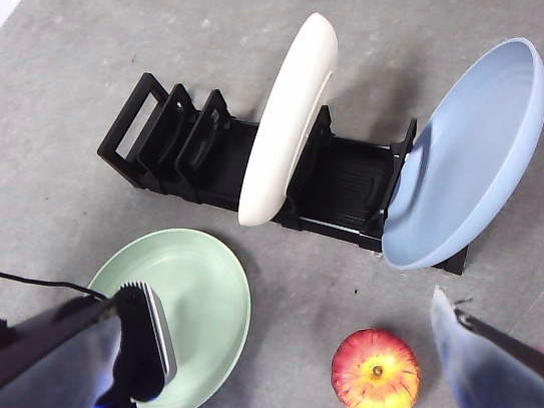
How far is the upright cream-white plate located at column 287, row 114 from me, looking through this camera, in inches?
12.6 in
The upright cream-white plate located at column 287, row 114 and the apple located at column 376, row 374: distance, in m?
0.207 m
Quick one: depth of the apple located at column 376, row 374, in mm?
349 mm
